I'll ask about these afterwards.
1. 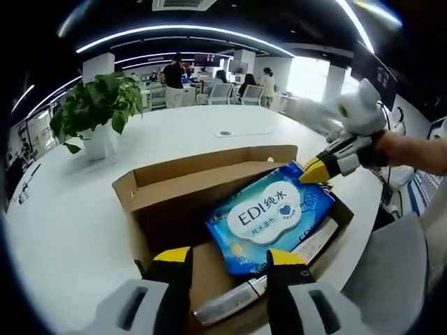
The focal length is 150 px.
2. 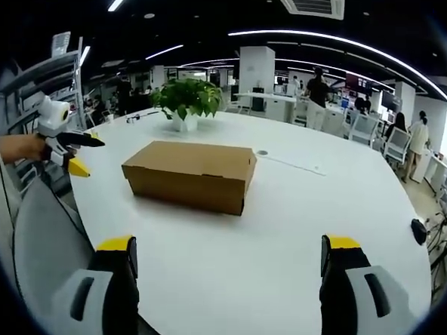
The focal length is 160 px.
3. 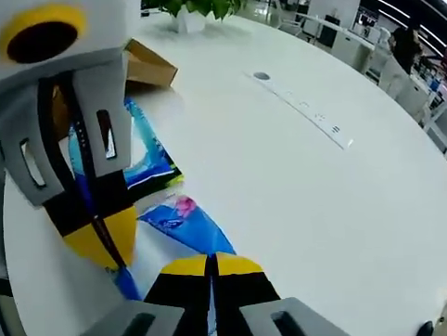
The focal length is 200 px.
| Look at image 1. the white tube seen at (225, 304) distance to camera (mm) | 125 |
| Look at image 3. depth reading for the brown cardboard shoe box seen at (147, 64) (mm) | 271 |
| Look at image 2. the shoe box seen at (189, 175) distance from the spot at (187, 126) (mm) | 580 |
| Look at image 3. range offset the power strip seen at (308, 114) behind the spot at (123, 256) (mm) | 245 |
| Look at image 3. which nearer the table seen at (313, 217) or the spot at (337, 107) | table seen at (313, 217) |
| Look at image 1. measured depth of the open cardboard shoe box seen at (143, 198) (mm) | 184 |
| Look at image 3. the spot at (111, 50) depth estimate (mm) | 58 |
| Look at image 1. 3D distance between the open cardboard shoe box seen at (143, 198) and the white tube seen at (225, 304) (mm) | 176 |
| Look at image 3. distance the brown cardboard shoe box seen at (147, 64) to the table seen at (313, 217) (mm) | 336 |
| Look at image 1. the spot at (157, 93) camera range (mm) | 2236 |
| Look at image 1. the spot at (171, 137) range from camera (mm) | 501 |
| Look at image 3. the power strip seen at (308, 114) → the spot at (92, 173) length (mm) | 369 |
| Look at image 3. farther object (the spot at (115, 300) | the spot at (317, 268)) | spot at (317, 268) |
